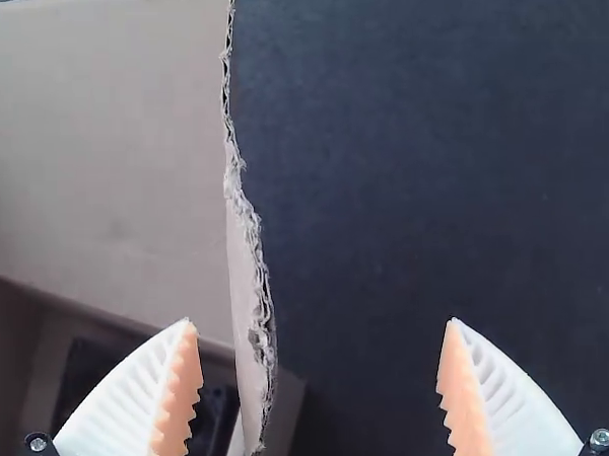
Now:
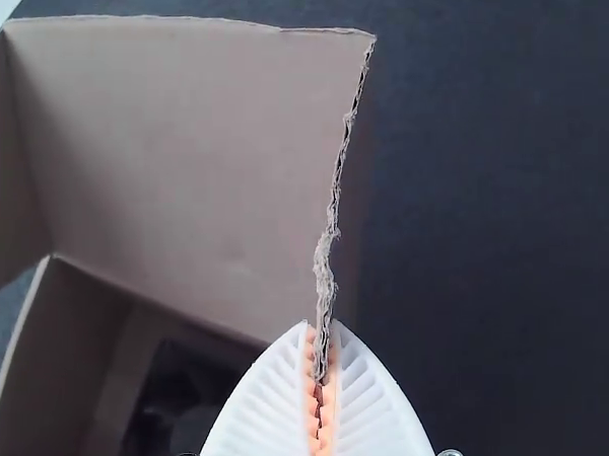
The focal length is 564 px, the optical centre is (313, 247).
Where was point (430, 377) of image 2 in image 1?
[353, 365]
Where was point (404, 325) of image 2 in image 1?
[321, 312]
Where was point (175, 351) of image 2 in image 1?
[88, 350]
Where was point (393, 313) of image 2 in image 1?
[308, 300]
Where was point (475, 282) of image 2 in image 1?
[394, 263]
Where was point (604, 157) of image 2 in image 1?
[530, 126]
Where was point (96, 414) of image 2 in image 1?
[24, 421]
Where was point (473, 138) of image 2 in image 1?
[387, 115]
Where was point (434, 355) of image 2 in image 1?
[355, 341]
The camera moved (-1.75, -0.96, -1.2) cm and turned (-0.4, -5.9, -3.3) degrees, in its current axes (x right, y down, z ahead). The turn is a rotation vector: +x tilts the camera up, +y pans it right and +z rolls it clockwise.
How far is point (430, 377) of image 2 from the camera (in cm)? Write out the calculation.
Same point in image 1: (353, 365)
Lens distortion: too large to triangulate
Estimated depth ~ 28.6 cm
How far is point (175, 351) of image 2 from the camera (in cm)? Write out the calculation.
Same point in image 1: (88, 350)
Lens distortion: too large to triangulate
Estimated depth ~ 28.9 cm
